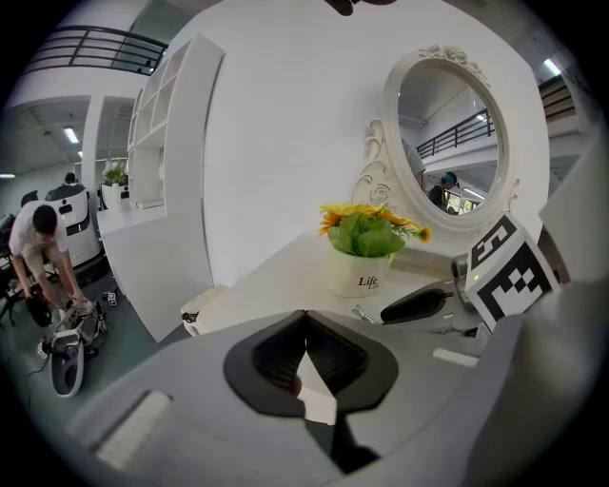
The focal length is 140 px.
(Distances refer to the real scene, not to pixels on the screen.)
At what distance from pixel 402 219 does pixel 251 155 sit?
2.144 ft

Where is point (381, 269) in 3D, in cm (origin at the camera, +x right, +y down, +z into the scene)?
(13.9, 5.0, 23.4)

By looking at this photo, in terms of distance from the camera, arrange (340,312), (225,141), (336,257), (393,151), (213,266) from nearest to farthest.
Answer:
(340,312)
(336,257)
(393,151)
(225,141)
(213,266)

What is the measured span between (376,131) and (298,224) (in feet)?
1.418

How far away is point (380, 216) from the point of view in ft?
0.710

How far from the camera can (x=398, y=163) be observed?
0.339 meters

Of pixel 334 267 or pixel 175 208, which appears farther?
pixel 175 208

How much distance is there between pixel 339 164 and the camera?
1.463 ft

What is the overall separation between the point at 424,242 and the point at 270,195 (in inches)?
22.54

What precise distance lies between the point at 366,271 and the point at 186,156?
1.009m

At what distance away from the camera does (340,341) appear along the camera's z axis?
64 mm

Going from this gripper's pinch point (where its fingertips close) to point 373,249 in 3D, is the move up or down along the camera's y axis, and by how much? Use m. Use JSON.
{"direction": "up", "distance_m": 0.040}

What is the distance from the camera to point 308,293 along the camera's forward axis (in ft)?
0.790

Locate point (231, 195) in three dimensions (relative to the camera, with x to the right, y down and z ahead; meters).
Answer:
(-0.376, -0.245, 0.696)

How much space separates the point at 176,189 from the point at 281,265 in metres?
0.803

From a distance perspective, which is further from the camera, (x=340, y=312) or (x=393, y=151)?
(x=393, y=151)

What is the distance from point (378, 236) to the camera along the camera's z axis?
8.22 inches

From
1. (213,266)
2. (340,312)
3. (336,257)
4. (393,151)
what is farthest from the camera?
(213,266)

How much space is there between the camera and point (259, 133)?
53.8 cm

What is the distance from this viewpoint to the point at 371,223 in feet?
0.717

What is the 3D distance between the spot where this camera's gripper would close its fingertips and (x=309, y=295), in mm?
132

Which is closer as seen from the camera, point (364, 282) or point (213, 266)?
point (364, 282)

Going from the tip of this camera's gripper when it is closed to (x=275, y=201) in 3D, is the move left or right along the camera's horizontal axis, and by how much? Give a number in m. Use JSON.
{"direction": "left", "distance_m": 0.127}

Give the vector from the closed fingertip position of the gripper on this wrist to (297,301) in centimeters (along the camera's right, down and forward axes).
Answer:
(-1.7, 4.3, 10.8)

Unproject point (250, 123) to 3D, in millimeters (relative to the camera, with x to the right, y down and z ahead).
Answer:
(-243, -554, 537)

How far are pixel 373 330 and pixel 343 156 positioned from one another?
50.4 centimetres

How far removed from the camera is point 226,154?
636mm
